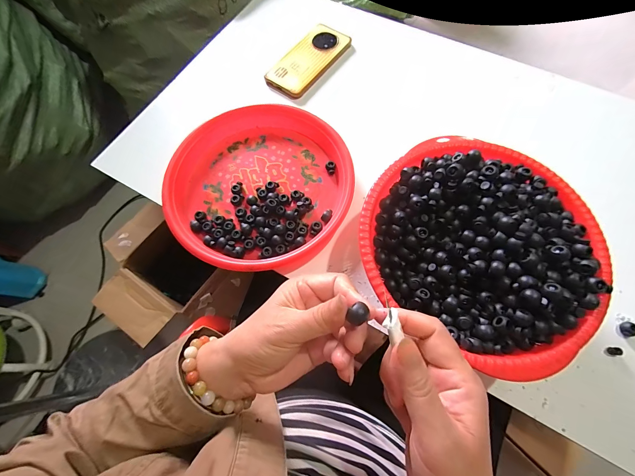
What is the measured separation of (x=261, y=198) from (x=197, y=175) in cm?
10.3

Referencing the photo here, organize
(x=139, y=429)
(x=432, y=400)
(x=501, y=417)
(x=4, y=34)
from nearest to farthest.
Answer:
1. (x=432, y=400)
2. (x=139, y=429)
3. (x=501, y=417)
4. (x=4, y=34)

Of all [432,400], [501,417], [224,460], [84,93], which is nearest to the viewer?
[432,400]

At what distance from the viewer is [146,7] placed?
51.5 cm

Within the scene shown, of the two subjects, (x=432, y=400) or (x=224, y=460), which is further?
(x=224, y=460)

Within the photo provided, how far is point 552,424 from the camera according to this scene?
297 mm

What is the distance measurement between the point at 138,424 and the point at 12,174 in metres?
0.791

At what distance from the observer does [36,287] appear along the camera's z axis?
86.1 centimetres

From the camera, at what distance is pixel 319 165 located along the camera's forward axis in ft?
1.360

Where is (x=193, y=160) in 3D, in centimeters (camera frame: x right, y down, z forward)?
(-17.8, -11.3, 40.5)

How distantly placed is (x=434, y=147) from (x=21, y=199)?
3.361 feet

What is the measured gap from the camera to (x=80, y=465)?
201 millimetres

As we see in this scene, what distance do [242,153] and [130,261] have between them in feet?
1.346

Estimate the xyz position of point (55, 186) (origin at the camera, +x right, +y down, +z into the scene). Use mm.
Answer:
(-744, -147, 798)

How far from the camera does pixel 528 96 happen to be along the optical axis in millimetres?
464

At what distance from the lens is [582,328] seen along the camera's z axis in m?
0.251

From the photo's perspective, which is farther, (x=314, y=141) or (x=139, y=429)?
(x=314, y=141)

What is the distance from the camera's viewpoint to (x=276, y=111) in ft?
1.419

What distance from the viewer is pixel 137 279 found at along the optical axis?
0.607m

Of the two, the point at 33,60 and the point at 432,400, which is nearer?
the point at 432,400

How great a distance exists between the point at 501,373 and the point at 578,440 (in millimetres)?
158

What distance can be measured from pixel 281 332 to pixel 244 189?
0.257 m

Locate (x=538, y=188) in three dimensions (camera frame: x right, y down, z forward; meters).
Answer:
(0.224, -0.051, 0.285)
